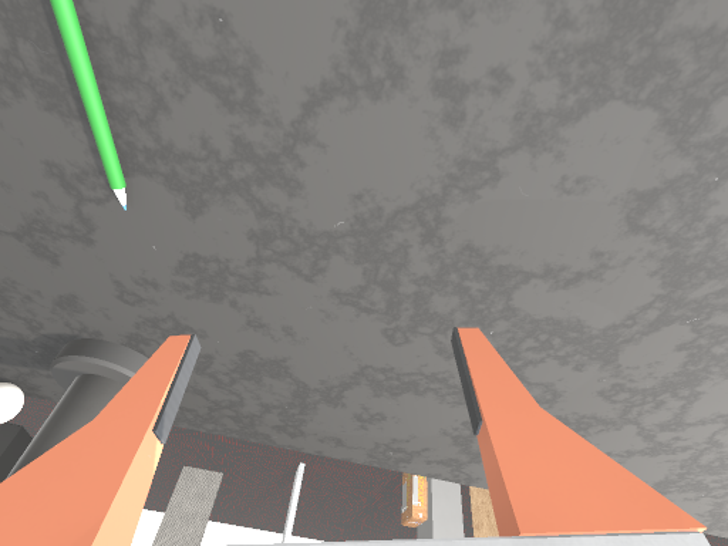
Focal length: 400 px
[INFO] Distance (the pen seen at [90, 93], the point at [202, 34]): 2.4 inches
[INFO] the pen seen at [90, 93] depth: 7.0 inches
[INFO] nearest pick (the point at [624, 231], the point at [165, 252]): the point at [624, 231]
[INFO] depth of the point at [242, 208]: 8.7 inches
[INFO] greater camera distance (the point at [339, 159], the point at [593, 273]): the point at [593, 273]
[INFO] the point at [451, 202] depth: 8.1 inches
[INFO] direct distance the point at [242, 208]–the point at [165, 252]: 2.7 inches
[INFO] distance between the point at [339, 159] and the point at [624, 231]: 6.0 inches
